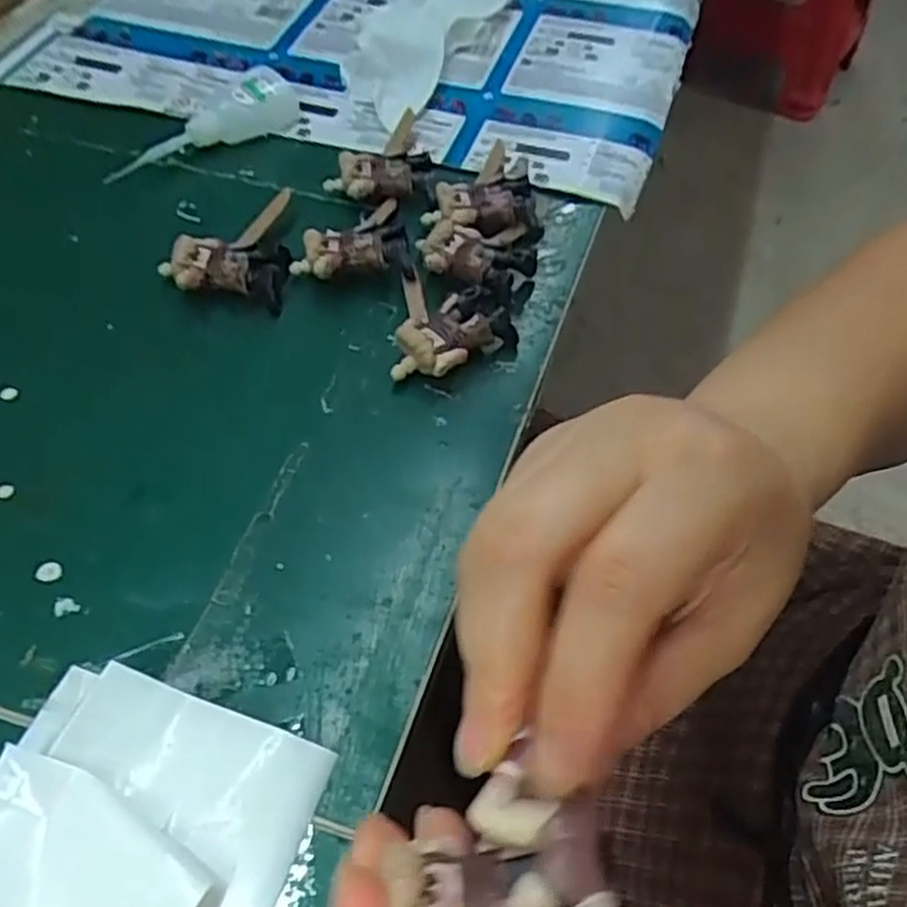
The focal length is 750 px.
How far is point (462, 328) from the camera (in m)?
0.35
